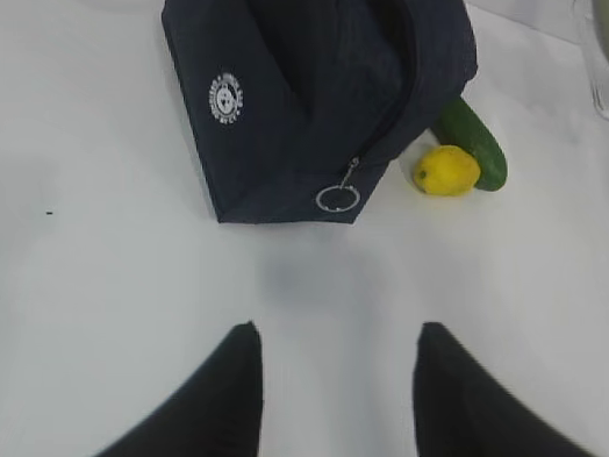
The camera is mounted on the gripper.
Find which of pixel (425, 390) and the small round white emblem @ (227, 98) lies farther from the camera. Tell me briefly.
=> the small round white emblem @ (227, 98)
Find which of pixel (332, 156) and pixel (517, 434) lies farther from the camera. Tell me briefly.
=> pixel (332, 156)
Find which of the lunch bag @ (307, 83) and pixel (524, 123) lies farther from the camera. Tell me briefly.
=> pixel (524, 123)
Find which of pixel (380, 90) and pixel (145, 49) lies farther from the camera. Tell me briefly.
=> pixel (145, 49)
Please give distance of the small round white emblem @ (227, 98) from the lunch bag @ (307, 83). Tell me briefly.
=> Estimated: 8.7 centimetres.
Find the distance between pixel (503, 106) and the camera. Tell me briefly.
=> Roughly 63.4 centimetres.
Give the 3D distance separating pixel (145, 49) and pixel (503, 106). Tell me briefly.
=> 38.9 centimetres
